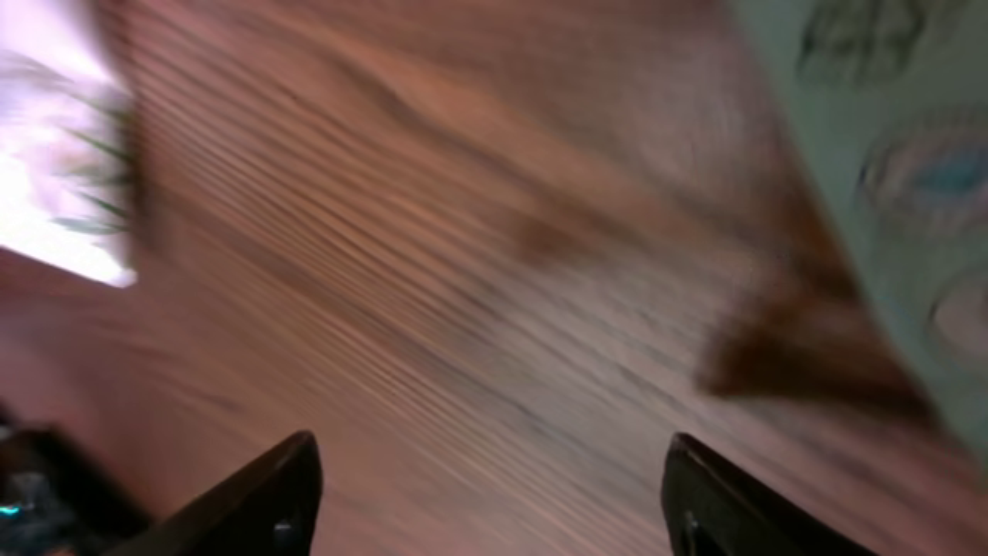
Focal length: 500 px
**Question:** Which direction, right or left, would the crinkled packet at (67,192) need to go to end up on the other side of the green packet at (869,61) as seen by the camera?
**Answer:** right

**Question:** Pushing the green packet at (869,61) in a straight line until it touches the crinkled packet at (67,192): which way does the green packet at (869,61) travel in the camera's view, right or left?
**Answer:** left

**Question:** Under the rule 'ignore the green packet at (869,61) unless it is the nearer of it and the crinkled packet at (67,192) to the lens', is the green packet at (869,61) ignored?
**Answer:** no

